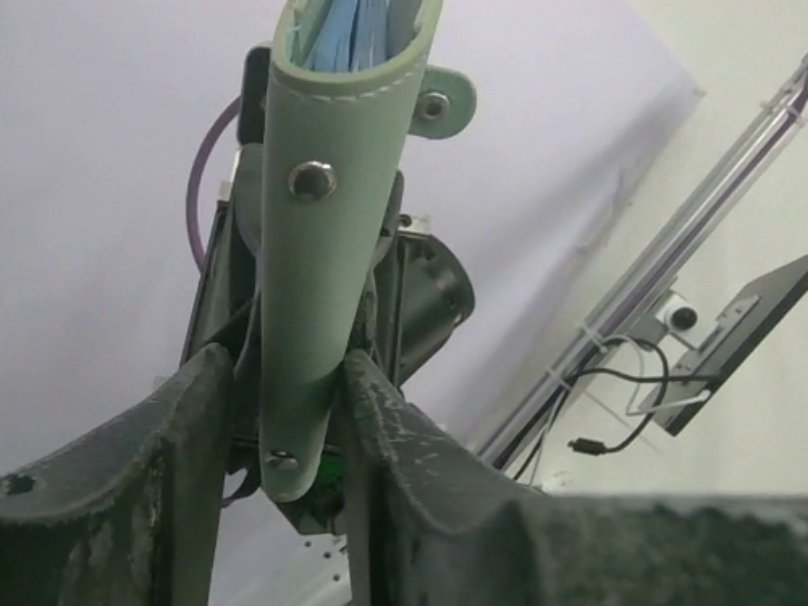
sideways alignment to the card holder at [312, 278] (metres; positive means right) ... 0.006
